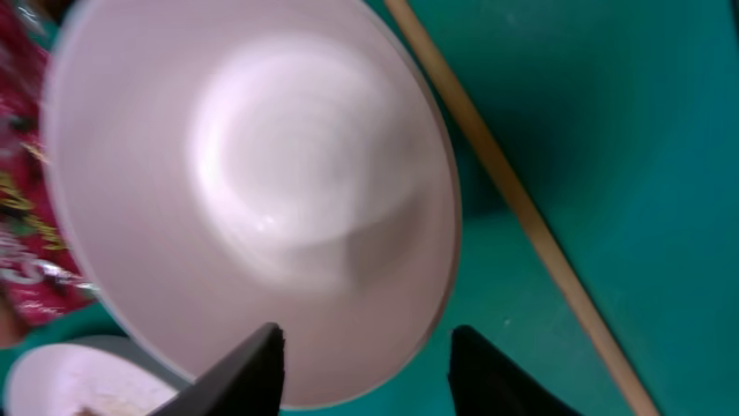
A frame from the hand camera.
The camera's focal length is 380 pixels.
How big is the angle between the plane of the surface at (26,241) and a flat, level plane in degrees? 28
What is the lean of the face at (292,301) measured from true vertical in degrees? 34
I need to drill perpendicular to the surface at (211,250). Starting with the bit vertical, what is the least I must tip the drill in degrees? 48
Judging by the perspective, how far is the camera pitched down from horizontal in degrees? 67
